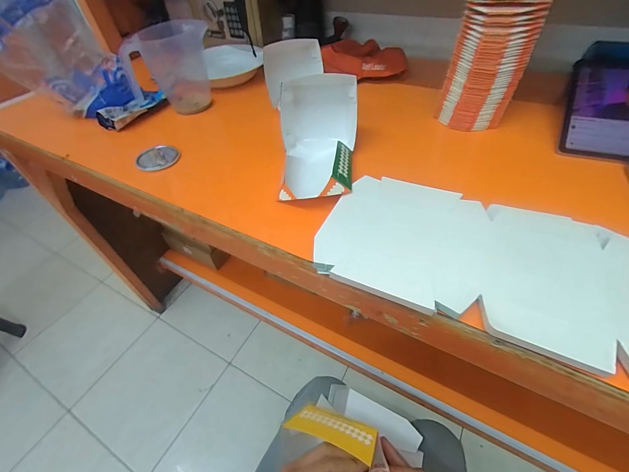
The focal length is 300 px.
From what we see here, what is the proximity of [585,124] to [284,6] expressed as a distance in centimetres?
70.3

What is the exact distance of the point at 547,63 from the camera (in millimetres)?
639

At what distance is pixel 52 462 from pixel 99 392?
204 millimetres

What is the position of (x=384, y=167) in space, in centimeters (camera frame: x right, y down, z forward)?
(12.5, -12.2, 52.9)

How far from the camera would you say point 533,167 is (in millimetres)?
464

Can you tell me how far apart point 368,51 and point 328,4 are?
0.219 metres

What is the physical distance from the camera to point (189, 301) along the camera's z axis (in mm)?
1275

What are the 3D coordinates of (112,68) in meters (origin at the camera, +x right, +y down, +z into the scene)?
(-0.391, -0.325, 0.575)

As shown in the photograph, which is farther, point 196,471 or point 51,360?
point 51,360

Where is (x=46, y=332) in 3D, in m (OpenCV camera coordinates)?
(-1.074, 0.385, 1.192)

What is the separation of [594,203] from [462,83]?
257 millimetres

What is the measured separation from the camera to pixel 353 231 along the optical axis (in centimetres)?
35.9

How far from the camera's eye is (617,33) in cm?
55.8

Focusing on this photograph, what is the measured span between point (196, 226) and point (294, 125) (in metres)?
0.231

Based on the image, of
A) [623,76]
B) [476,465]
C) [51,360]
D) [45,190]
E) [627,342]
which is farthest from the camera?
[51,360]

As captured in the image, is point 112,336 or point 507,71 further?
point 112,336

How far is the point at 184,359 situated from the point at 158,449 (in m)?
0.280

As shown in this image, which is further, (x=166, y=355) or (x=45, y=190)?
(x=166, y=355)

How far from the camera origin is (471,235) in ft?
1.142

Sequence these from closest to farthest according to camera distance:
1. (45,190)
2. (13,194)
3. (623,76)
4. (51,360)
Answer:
(623,76) < (45,190) < (51,360) < (13,194)

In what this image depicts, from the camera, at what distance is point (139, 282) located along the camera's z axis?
3.486 feet

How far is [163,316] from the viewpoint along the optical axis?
4.023 ft

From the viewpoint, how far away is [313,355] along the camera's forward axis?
1092mm
